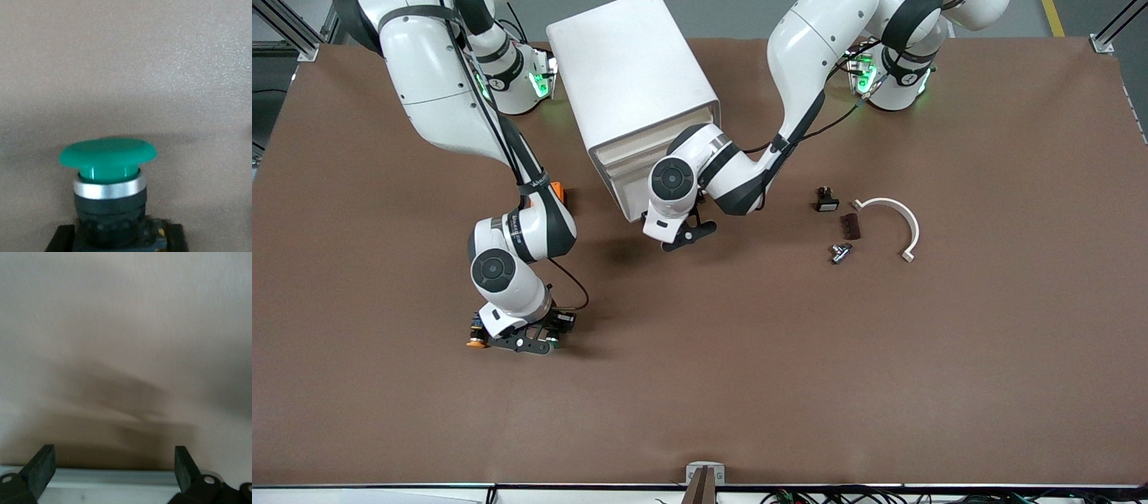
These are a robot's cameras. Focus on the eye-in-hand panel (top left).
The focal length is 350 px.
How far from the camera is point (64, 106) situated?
0.517 feet

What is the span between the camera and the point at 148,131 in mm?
158

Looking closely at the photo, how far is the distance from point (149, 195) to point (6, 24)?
0.100m

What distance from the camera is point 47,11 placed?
15.4 cm

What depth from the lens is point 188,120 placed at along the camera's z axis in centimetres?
15.7

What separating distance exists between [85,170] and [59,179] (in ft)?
0.104

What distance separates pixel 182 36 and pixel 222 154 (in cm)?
5.7

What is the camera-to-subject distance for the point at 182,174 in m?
0.159

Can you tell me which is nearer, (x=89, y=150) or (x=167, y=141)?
(x=89, y=150)

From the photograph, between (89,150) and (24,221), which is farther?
(24,221)

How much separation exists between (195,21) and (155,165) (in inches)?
2.67

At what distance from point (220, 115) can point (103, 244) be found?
0.248 ft

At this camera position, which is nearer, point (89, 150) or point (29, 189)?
point (89, 150)

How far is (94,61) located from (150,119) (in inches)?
1.42

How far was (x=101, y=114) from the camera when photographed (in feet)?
0.517

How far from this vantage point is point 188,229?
161 millimetres

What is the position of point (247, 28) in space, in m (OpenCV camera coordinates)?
(0.055, -0.045, 0.154)

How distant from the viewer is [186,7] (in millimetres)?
153

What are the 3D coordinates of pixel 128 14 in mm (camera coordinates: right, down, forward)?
(1, -50, 154)

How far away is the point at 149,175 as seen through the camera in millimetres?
160

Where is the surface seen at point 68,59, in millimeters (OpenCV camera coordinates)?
(-26, -30, 156)
